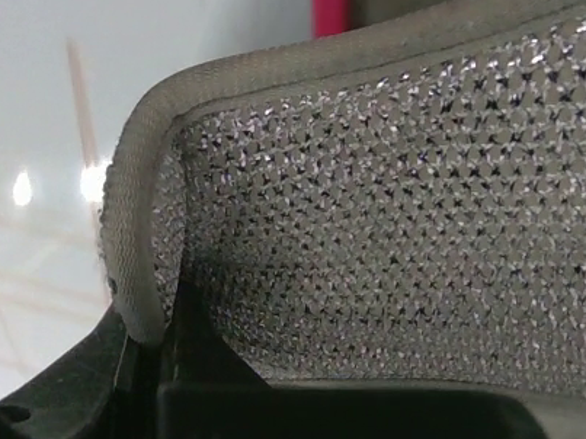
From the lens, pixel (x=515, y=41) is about 11 centimeters away.
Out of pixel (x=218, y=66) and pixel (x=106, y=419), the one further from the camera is pixel (x=218, y=66).
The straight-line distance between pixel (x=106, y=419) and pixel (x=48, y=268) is 11 centimeters.
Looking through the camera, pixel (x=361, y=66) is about 11 centimeters away.
